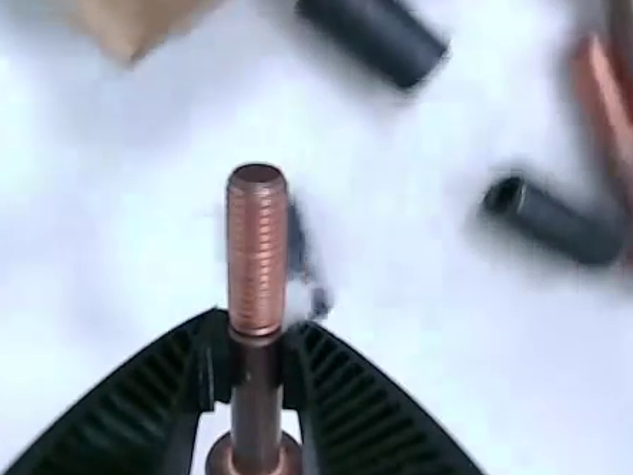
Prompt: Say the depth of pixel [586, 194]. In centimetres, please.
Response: Looks like 17.6 centimetres.

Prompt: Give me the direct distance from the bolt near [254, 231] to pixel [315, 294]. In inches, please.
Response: About 2.8 inches.

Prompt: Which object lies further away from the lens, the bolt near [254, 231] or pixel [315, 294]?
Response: Pixel [315, 294] is the more distant one.

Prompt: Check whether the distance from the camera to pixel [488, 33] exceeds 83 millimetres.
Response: yes

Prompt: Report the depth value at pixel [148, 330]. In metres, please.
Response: Close to 0.188 metres.

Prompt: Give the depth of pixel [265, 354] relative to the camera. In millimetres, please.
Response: I'd say 123 millimetres.

